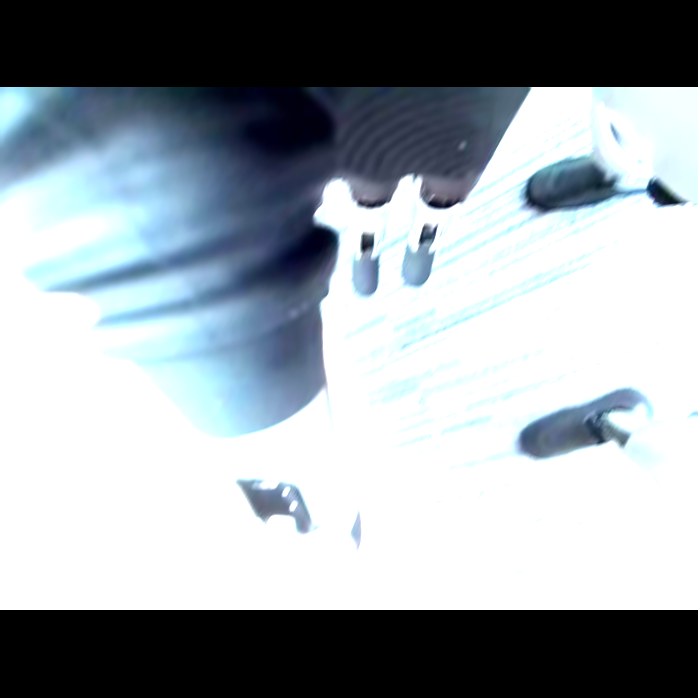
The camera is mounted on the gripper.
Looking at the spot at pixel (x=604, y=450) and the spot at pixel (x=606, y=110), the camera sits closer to the spot at pixel (x=606, y=110).
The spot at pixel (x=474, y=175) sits 3.9 in from the camera.
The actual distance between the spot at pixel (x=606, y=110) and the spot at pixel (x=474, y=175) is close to 5.4 in.
